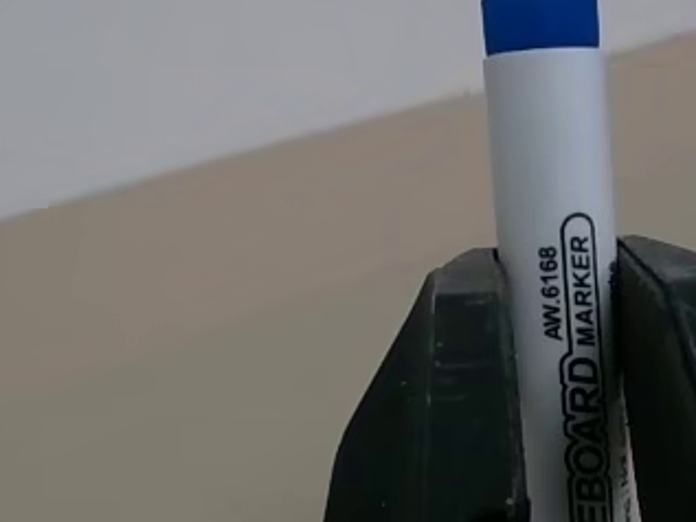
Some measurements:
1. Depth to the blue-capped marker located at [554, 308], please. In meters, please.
0.092 m.
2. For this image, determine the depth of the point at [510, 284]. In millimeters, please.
94 mm.
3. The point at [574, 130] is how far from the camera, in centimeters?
9.1 cm.
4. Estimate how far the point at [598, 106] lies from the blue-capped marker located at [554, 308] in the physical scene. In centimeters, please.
2.3 cm.
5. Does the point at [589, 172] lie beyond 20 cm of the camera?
No.
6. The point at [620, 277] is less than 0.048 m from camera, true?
No.
